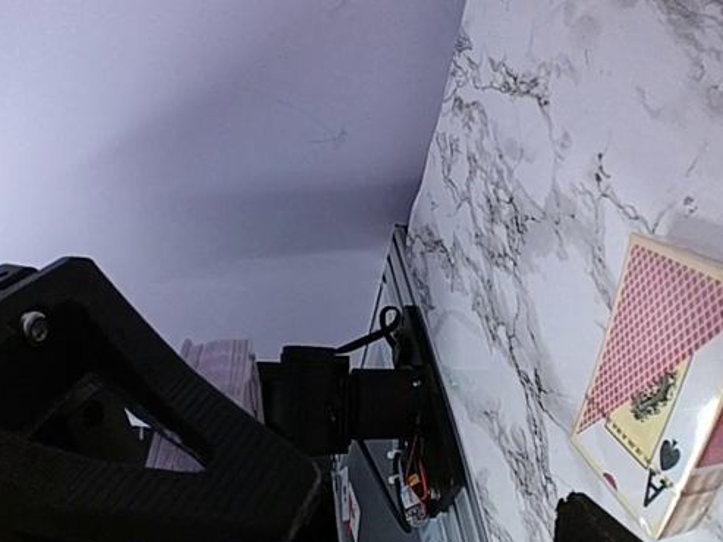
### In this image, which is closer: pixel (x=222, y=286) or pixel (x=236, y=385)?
pixel (x=236, y=385)

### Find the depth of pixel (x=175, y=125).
46.8 cm

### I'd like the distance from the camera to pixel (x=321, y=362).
38.5 cm

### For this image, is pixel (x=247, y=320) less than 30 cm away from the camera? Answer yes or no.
no

